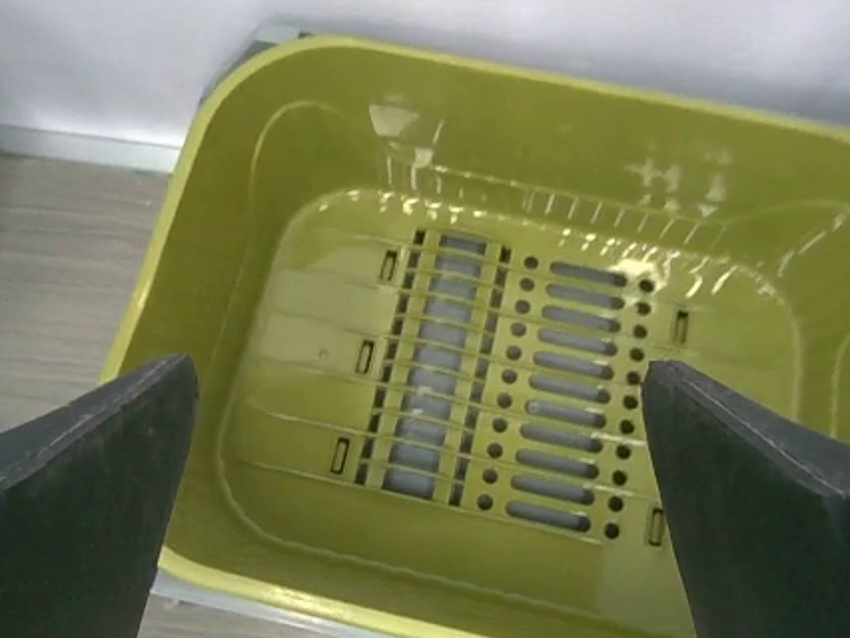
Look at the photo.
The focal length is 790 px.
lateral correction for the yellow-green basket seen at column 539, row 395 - right
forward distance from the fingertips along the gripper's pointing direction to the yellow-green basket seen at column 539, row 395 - 19.1 cm
